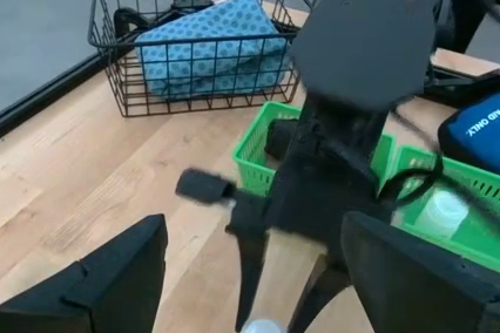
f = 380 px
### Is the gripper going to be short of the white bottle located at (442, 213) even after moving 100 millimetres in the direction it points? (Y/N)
Y

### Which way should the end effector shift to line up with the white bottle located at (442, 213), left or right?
right

